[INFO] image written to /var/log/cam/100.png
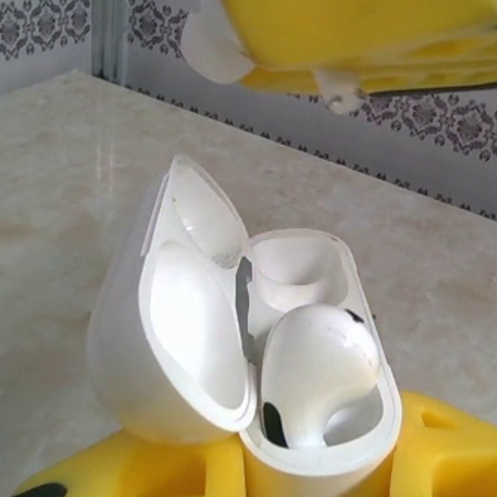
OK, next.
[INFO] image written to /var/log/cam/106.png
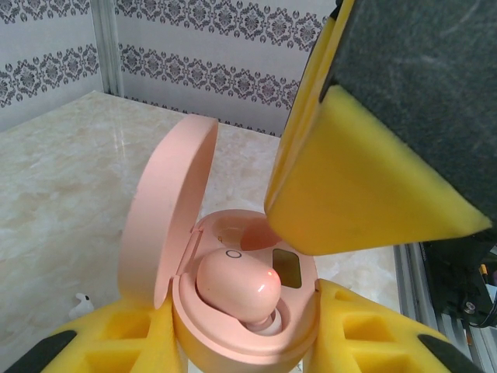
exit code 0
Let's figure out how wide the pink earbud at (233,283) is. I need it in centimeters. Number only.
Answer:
1.4
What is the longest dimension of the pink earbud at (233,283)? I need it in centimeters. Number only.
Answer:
2.1
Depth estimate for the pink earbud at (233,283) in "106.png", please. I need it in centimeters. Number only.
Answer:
7.0
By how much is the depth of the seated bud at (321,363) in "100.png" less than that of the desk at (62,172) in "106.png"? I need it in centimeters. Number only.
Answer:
41.6
